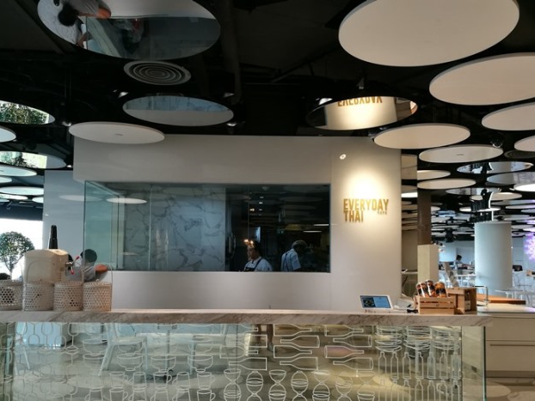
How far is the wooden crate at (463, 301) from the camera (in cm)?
392.2
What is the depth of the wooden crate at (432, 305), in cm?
388.8
